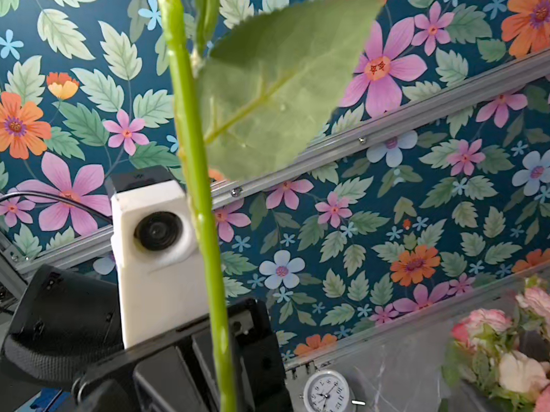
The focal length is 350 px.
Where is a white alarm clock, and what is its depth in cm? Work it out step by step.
Position in the image: (327, 397)
Edges: (306, 410), (352, 397)
Apparent size = √((352 - 306)² + (410 - 397)²) = 48 px
Real size ≈ 8.1 cm
Distance = focal length · real size / apparent size = 350 · 8.1 / 48 = 59.1 cm
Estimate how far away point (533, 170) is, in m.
0.64
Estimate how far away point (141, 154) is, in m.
0.52
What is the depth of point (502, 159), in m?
0.62
